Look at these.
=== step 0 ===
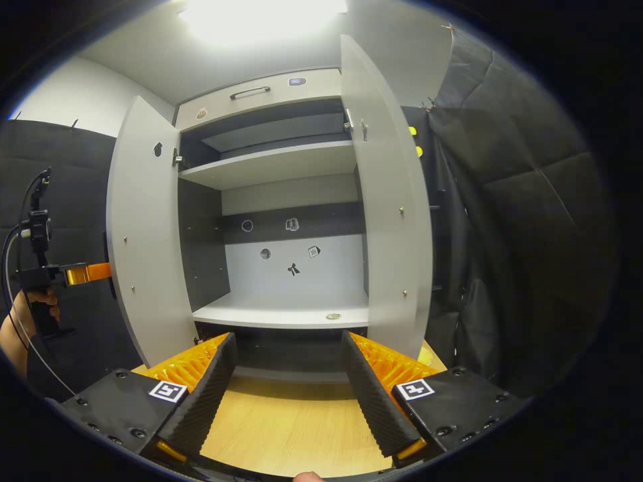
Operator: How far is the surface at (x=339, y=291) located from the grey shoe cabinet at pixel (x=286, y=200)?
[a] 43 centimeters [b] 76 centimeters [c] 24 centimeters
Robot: a
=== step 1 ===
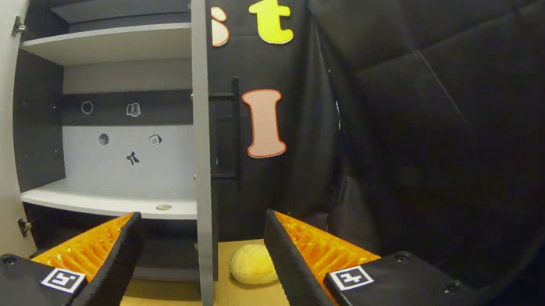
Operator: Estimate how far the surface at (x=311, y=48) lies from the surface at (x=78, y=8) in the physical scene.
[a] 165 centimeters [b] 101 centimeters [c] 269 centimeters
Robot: b
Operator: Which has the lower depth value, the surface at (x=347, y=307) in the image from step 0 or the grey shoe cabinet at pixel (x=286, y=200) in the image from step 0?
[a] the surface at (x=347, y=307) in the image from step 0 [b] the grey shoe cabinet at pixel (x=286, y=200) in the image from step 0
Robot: a
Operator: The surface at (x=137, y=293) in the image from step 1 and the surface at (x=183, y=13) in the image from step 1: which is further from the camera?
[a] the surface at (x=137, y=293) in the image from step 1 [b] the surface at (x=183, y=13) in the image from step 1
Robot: b
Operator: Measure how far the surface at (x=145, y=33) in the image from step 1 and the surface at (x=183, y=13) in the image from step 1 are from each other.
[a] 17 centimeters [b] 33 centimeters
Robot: b
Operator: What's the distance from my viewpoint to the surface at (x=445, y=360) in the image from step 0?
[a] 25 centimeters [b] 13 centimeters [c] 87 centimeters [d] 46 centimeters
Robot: c
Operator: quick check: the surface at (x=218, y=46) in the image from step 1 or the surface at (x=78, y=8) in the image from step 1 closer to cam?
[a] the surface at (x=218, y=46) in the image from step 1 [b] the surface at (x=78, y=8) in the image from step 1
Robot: b
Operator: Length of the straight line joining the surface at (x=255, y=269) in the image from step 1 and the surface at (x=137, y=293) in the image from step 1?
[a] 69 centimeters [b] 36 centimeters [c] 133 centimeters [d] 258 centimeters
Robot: b
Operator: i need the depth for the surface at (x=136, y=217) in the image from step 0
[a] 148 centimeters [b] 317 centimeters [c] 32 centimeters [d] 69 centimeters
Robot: c
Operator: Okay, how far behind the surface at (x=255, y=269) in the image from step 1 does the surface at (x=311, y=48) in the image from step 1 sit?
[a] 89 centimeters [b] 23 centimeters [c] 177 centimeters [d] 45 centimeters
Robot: d
